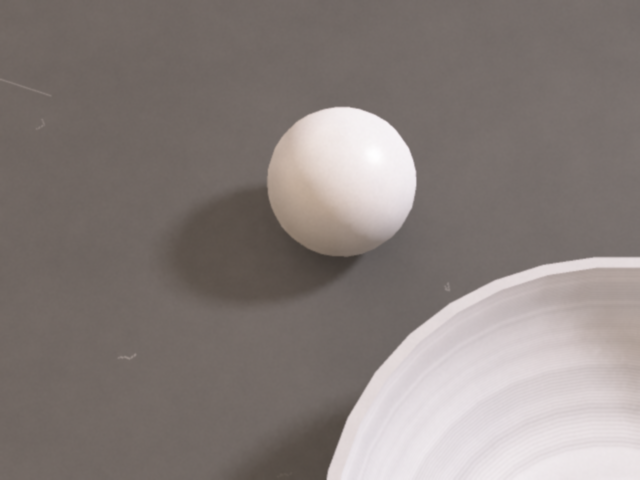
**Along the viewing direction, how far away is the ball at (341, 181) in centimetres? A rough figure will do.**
28

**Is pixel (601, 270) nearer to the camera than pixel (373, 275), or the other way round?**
pixel (601, 270)

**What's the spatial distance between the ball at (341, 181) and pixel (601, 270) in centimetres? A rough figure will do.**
7

